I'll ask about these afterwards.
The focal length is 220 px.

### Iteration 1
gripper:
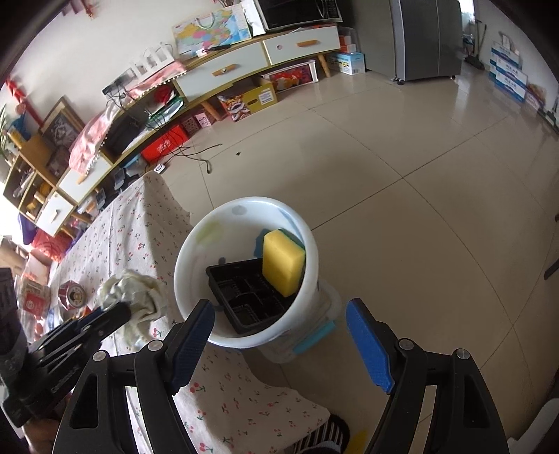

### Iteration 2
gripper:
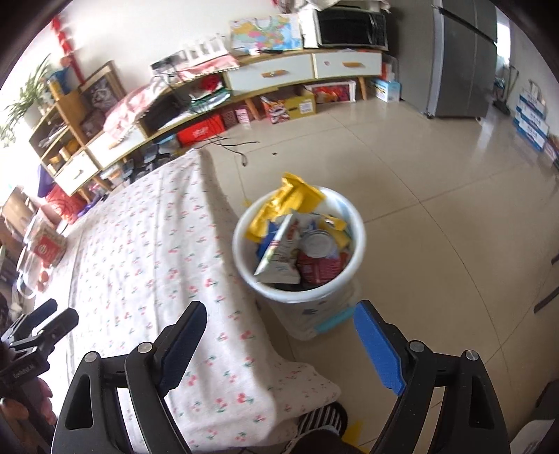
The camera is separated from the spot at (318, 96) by 43.2 inches.
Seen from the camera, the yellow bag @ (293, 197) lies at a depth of 12.8 inches.
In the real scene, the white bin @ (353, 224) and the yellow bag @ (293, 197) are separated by 3.9 inches, point to point.
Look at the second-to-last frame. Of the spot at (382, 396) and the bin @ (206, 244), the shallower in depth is the bin @ (206, 244).
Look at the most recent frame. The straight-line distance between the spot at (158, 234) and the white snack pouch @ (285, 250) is 9.0 inches.
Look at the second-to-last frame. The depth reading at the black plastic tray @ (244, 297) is 11.9 inches.
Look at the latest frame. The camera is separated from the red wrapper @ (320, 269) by 12.8 inches.
